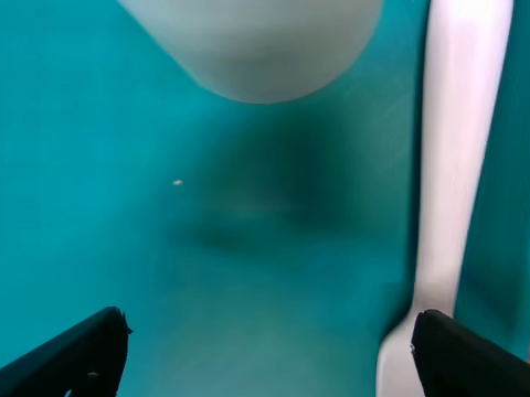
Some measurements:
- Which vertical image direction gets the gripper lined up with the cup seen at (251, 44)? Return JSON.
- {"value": "up"}
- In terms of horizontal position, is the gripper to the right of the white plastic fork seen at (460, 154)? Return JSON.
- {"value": false}
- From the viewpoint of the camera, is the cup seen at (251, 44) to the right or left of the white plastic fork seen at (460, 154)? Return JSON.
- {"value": "left"}
